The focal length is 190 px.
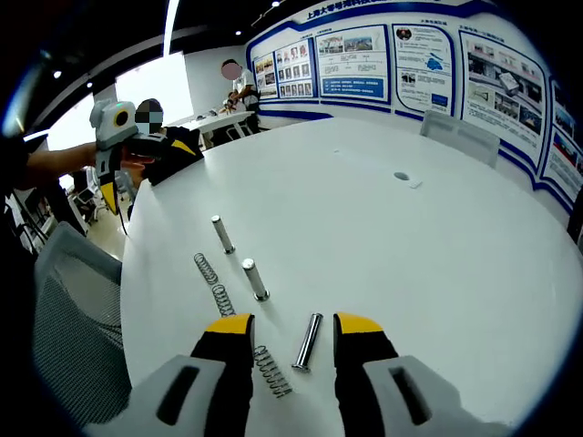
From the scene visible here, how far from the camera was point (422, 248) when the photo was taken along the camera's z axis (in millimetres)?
224

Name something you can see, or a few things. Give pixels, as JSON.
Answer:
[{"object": "mesh chair", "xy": [73, 300]}]

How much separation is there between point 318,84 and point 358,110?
84.1 cm

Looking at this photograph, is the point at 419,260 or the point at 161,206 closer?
the point at 419,260

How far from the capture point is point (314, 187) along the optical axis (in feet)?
1.222

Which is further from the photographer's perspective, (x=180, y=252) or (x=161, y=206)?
(x=161, y=206)

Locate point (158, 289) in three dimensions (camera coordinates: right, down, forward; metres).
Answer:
(-0.191, 0.091, 0.210)

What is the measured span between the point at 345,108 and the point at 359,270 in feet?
8.862

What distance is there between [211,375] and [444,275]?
261mm

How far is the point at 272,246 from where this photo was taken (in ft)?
0.853

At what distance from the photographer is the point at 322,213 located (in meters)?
0.305

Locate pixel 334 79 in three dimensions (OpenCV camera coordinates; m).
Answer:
(0.554, -2.027, 2.071)

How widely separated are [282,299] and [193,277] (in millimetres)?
127

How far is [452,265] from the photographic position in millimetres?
193

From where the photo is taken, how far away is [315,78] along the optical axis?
7.561 ft

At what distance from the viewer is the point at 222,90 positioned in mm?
3469

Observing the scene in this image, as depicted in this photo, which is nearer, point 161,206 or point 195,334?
point 195,334

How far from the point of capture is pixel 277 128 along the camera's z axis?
0.860 meters
